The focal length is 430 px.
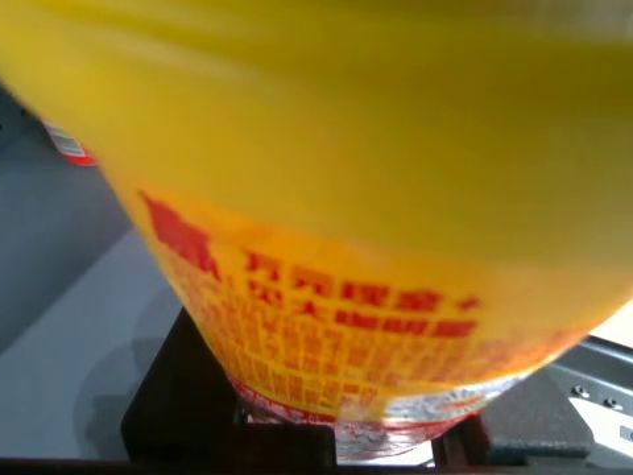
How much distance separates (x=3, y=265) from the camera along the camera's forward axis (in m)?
0.288

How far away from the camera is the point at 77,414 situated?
0.235 meters

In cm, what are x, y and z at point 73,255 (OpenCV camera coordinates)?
(-17.4, 1.3, 30.0)

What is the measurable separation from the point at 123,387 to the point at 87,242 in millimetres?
118

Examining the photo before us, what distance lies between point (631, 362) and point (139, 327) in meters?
0.418

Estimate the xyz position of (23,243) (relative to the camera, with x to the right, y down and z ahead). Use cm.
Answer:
(-21.3, 0.4, 30.1)

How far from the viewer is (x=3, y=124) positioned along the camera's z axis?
0.351m

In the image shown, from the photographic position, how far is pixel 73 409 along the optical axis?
237 mm

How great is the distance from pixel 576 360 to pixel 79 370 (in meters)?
0.421

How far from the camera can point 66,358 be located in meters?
0.254

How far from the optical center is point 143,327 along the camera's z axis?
0.270m

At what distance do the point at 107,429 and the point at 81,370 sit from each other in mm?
41

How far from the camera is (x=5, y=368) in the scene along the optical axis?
0.806 ft

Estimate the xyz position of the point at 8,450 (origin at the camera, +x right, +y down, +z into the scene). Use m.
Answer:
(-0.165, 0.114, 0.220)

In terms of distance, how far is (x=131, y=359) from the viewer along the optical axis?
25.7 centimetres

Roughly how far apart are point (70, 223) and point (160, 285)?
0.308 feet

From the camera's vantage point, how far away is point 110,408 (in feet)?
0.786

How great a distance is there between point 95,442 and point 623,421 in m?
0.407
